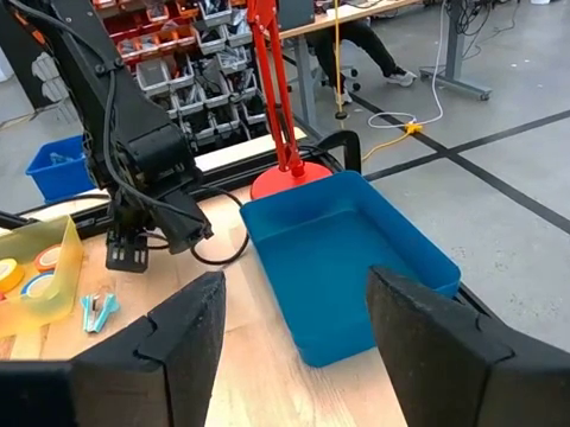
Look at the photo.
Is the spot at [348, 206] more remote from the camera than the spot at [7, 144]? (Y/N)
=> N
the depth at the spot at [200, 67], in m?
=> Approx. 2.30 m
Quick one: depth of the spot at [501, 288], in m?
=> Approx. 1.48 m
